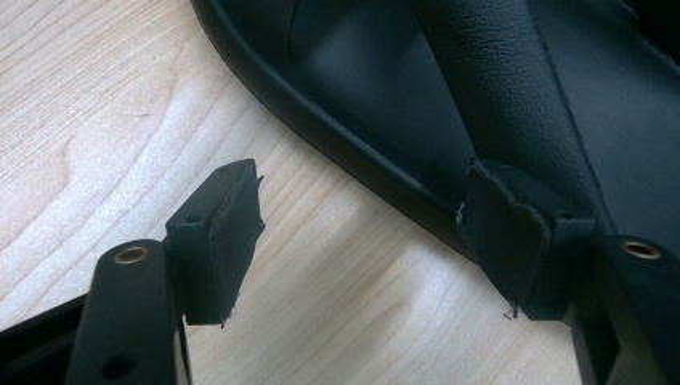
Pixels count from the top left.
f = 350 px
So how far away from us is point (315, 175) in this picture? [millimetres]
Looks like 135mm.
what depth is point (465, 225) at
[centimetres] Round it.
10cm from the camera.
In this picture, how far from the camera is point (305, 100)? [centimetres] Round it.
The depth is 11cm.
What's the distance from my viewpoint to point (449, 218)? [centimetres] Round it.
10cm.
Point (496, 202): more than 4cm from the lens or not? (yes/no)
Yes
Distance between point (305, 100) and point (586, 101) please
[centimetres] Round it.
Close to 12cm.
